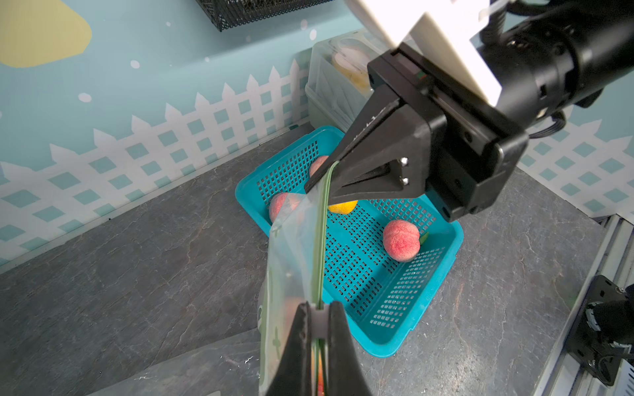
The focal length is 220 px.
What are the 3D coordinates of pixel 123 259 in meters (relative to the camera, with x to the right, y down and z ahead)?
(-0.377, 0.121, 0.423)

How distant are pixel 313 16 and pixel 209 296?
2.000 ft

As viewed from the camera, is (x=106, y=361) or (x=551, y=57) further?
(x=106, y=361)

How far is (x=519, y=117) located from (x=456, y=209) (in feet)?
0.185

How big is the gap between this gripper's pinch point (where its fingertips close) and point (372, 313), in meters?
0.351

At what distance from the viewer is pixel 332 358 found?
0.217 ft

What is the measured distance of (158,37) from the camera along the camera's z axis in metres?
0.365

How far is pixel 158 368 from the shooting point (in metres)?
0.344

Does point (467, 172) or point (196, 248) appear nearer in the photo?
point (467, 172)

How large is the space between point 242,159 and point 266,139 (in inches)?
4.32

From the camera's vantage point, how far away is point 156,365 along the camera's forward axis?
13.62 inches

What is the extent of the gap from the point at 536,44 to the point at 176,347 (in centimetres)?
52.6

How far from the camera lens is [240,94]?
0.524 m

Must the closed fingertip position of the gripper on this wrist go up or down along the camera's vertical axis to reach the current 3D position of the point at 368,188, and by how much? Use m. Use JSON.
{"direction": "up", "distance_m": 0.053}

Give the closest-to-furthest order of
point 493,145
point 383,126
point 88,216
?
point 493,145, point 383,126, point 88,216

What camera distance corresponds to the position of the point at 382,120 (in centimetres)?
13.1

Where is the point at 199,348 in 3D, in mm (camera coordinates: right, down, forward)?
(-196, 240, 360)

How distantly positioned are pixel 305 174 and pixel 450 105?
42.0 centimetres

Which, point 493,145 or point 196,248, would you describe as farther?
point 196,248

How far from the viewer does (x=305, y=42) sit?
21.77 inches

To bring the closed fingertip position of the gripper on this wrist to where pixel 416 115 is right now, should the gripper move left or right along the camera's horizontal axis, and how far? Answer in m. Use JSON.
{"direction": "right", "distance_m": 0.051}

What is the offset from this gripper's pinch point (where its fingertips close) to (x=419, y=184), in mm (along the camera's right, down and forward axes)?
(67, -55, 54)

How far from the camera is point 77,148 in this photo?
1.263 ft

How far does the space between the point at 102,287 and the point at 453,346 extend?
0.630 metres

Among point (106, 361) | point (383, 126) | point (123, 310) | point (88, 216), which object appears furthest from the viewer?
point (88, 216)

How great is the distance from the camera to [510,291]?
44.2 centimetres

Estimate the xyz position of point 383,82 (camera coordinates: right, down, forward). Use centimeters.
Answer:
(4.0, -6.5, 13.9)
